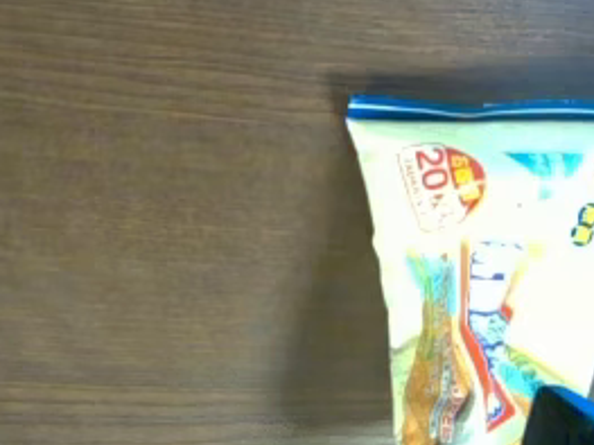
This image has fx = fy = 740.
Query: What's the straight distance from the surface at [62, 306] over to the surface at [520, 141]?
(a) 2.5 centimetres
(b) 23.0 centimetres
(c) 11.0 centimetres
(d) 5.3 centimetres
Result: (b)
Query: What's the z-distance of the surface at [132, 7] from the camera?
(a) 69.6 centimetres
(b) 139.2 centimetres
(c) 34.8 centimetres
(d) 278.5 centimetres
Result: (c)
Query: I'd like the distance from the camera to the surface at [224, 10].
(a) 11.4 centimetres
(b) 24.3 centimetres
(c) 35.4 centimetres
(d) 16.7 centimetres
Result: (c)
Query: Looking at this photo, what's the depth of the surface at [452, 177]?
(a) 34.2 centimetres
(b) 23.2 centimetres
(c) 50.4 centimetres
Result: (a)
